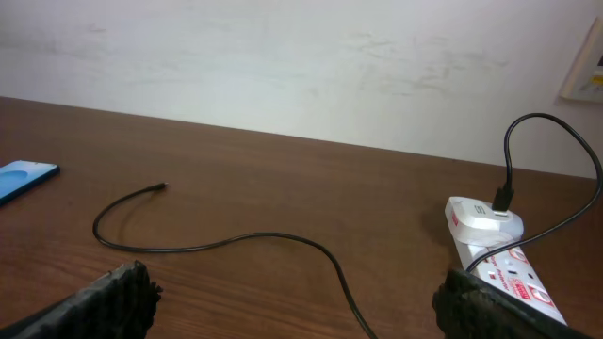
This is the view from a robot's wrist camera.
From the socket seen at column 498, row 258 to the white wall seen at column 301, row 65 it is 43.6 cm.
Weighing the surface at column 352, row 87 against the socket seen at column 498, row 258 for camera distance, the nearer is the socket seen at column 498, row 258.
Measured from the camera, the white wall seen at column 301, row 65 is 57.4 cm away.
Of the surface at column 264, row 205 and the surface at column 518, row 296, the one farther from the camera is the surface at column 264, row 205.
